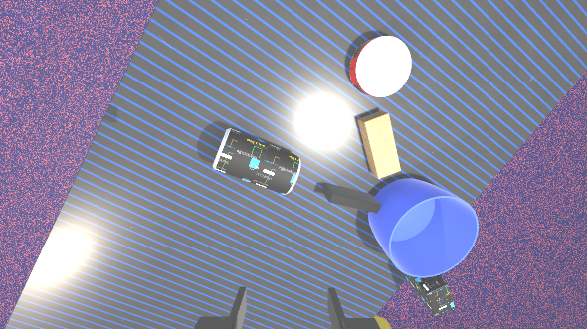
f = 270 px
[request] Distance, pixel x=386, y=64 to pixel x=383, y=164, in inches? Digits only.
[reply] 6.1
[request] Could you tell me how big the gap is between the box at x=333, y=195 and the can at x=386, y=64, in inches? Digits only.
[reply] 6.3
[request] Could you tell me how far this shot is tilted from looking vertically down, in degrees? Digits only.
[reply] 20
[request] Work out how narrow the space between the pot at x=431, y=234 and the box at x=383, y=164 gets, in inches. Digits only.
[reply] 1.0
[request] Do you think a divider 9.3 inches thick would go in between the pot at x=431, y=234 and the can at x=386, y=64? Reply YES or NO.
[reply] NO
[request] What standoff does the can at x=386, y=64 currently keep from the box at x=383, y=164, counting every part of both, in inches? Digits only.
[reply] 1.0
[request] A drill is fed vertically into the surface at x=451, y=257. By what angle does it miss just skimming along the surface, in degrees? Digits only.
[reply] 1
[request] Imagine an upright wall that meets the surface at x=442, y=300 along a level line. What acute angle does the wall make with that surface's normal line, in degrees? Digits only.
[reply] 0
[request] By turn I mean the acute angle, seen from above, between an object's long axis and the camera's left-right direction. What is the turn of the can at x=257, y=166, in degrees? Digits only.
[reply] 25
